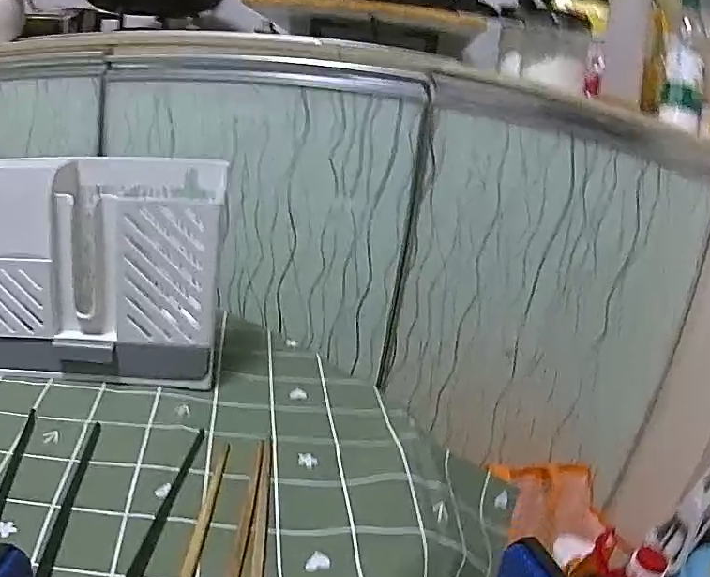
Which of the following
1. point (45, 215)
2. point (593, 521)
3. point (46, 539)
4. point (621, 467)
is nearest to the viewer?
point (46, 539)

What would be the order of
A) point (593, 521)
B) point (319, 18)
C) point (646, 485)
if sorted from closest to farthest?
1. point (593, 521)
2. point (646, 485)
3. point (319, 18)

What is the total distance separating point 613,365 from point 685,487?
21.1cm

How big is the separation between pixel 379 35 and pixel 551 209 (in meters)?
0.483

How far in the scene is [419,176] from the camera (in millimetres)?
746

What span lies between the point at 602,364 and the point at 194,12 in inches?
37.36

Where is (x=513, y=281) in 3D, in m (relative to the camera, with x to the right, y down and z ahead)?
(0.218, -0.014, 0.776)

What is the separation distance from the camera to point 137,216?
1.360 ft

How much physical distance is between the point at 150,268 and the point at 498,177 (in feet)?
1.575

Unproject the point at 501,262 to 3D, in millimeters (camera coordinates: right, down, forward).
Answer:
(198, -40, 768)

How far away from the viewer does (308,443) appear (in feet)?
1.421

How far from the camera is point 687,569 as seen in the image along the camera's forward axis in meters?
0.625

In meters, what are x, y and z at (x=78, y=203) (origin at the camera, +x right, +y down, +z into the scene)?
(-0.209, -0.073, 0.407)

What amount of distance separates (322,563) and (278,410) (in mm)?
173

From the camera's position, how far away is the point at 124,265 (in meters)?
0.426

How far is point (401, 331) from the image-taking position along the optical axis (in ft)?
2.657

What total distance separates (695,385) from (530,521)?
0.311 m

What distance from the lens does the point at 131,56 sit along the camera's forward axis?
732mm

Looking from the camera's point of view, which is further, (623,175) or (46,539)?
(623,175)

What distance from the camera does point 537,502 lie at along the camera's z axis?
0.744 metres

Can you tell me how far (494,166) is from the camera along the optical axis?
0.731m

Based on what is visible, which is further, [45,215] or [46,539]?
[45,215]

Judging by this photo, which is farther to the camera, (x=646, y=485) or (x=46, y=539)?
(x=646, y=485)
